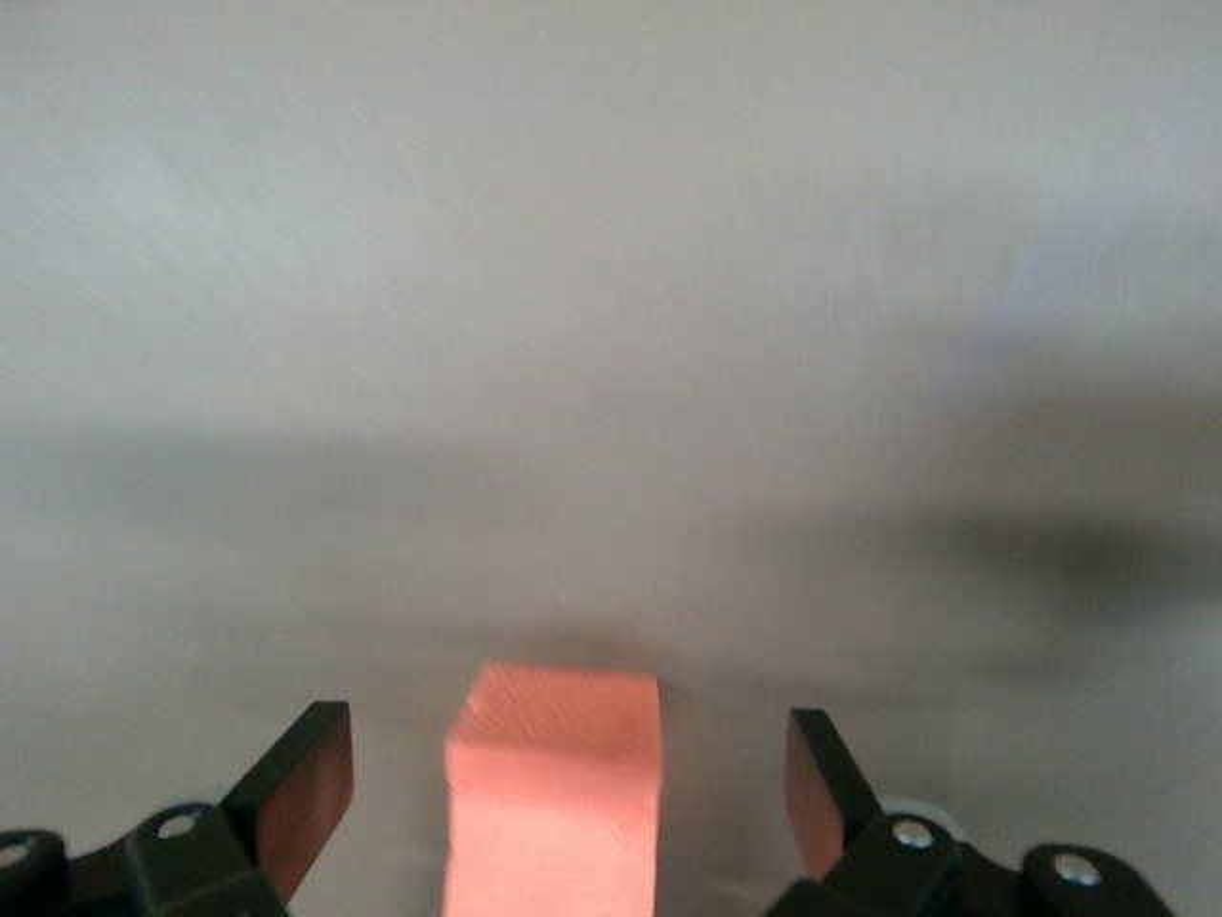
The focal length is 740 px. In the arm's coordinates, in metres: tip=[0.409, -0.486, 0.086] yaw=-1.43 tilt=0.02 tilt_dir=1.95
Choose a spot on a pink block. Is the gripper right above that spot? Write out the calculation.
Pink block: at (554, 749)
Where the gripper would land: (591, 622)
Error right in the picture ≈ -0.008 m
Error up in the picture ≈ -0.019 m
Picture right, in the arm's axes = (cos(yaw), sin(yaw)) = (cos(-1.43), sin(-1.43)) = (0.140, -0.990)
Picture up, in the arm's axes = (-sin(yaw), cos(yaw)) = (0.990, 0.140)
Move = error right × picture right + error up × picture up = -0.008 × (0.140, -0.990) + (-0.019) × (0.990, 0.140) = (-0.020, 0.005) m
Target = tip + move = (0.409, -0.486) + (-0.020, 0.005) = (0.389, -0.481) m
Length of the move = √((-0.020)² + 0.005²) = 0.021 m
Lined up (within 0.02 m)? 0.021 ≥ 0.02, so no
